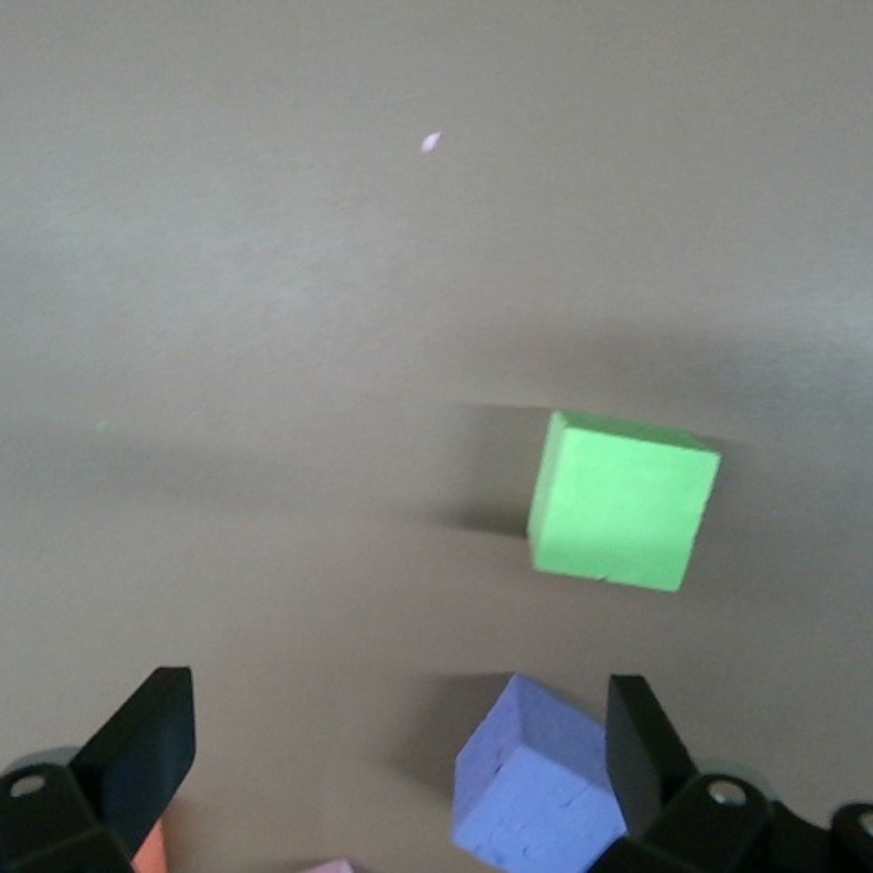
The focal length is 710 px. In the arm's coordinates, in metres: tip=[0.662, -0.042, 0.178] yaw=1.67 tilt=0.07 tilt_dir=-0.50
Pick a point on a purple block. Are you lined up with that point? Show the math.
Purple block: at (535, 808)
Going straight down, the gripper lands at: (440, 516)
Error right in the image ≈ 0.042 m
Error up in the image ≈ -0.118 m
Image right, in the arm's axes = (cos(yaw), sin(yaw)) = (cos(1.67), sin(1.67)) = (-0.099, 0.995)
Image up, in the arm's axes = (-sin(yaw), cos(yaw)) = (-0.995, -0.099)
Move = error right · image right + error up · image up = 0.042 · (-0.099, 0.995) + (-0.118) · (-0.995, -0.099) = (0.113, 0.053) m
New position = tip + move = (0.662, -0.042) + (0.113, 0.053) = (0.775, 0.011) m
Length of the move = √(0.113² + 0.053²) = 0.125 m
Lined up (within 0.02 m)? 0.125 ≥ 0.02, so no
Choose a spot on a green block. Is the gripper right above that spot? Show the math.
Green block: at (624, 486)
Going straight down, the gripper lands at: (440, 516)
Error right in the image ≈ 0.076 m
Error up in the image ≈ 0.027 m
Image right, in the arm's axes = (cos(yaw), sin(yaw)) = (cos(1.67), sin(1.67)) = (-0.099, 0.995)
Image up, in the arm's axes = (-sin(yaw), cos(yaw)) = (-0.995, -0.099)
Move = error right · image right + error up · image up = 0.076 · (-0.099, 0.995) + 0.027 · (-0.995, -0.099) = (-0.034, 0.073) m
New position = tip + move = (0.662, -0.042) + (-0.034, 0.073) = (0.628, 0.031) m
Length of the move = √((-0.034)² + 0.073²) = 0.081 m
Lined up (within 0.02 m)? 0.081 ≥ 0.02, so no
